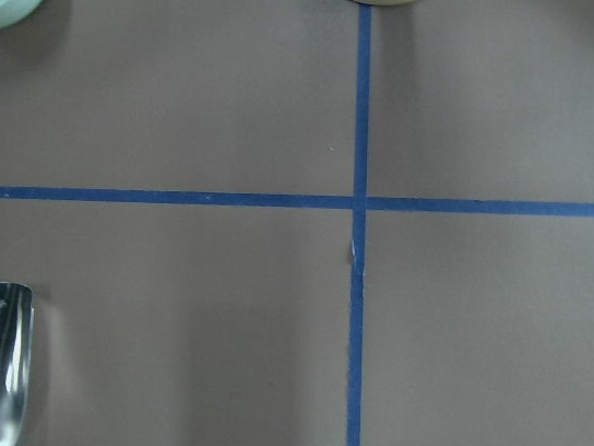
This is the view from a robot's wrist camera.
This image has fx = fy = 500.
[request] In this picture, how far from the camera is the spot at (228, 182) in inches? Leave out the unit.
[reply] 15.6
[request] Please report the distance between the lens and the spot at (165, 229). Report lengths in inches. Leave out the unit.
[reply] 15.7
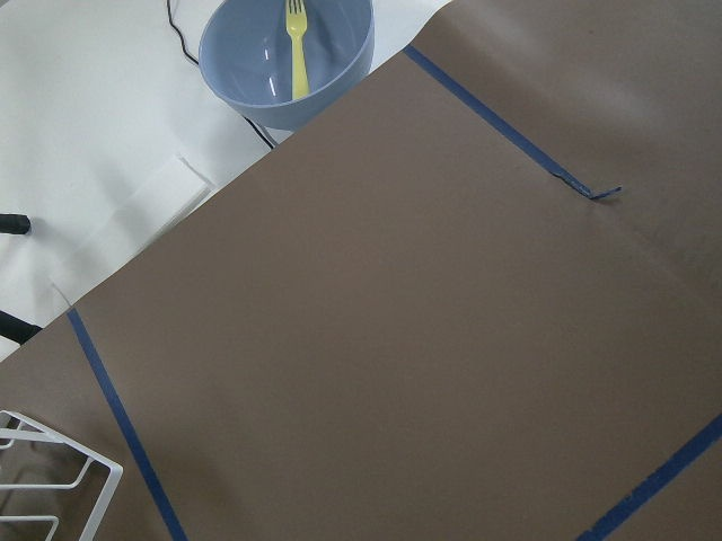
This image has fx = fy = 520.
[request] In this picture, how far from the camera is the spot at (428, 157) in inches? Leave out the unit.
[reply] 17.7
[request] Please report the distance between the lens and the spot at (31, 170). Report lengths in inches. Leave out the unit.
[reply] 27.5
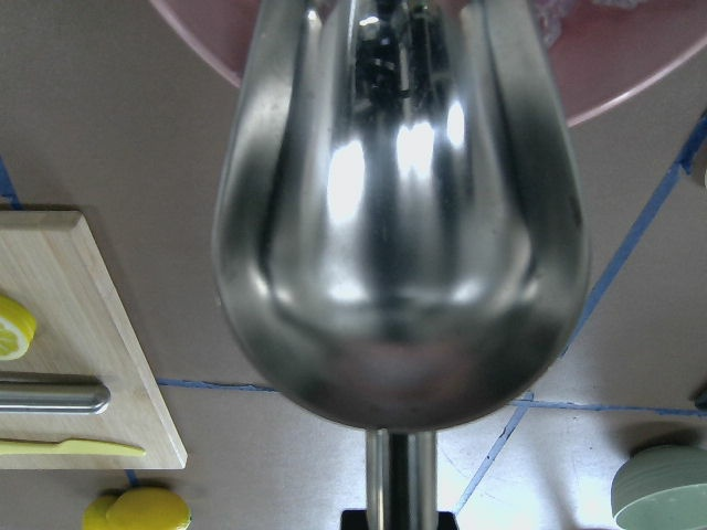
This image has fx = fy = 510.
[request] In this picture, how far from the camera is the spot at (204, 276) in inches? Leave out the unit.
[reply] 14.1
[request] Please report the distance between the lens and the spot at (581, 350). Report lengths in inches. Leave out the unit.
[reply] 16.6
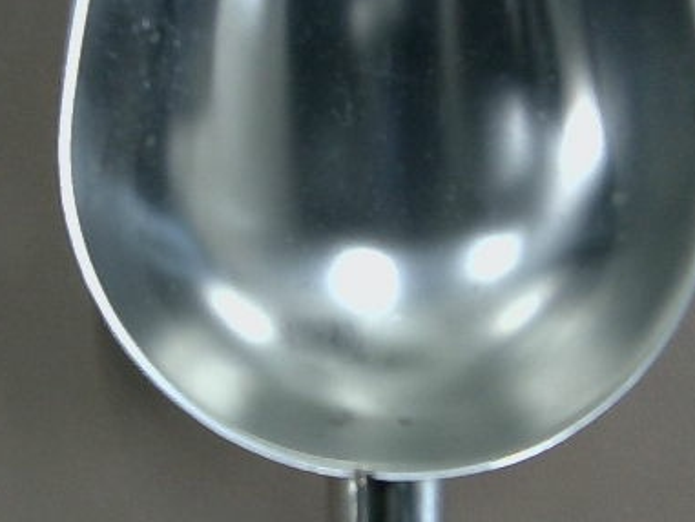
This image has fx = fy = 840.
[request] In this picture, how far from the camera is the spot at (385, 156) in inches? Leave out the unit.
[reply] 6.2
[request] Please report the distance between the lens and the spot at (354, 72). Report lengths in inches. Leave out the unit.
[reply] 6.2
